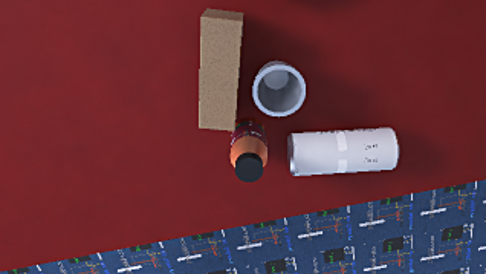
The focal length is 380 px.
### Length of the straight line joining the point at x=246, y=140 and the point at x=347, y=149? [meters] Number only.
0.123

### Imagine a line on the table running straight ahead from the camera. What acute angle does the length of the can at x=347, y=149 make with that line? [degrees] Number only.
84

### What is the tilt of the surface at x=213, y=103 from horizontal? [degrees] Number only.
0

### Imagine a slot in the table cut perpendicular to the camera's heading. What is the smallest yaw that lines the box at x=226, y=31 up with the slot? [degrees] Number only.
85

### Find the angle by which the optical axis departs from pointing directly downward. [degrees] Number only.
25

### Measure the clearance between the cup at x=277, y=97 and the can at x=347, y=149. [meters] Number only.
0.042

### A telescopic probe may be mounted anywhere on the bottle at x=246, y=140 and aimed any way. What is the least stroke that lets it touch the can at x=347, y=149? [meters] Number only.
0.027

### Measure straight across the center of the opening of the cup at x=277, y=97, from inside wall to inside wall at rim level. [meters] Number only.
0.047

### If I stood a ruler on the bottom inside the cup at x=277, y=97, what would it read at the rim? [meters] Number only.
0.054

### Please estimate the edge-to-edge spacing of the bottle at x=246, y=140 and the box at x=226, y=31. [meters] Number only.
0.011

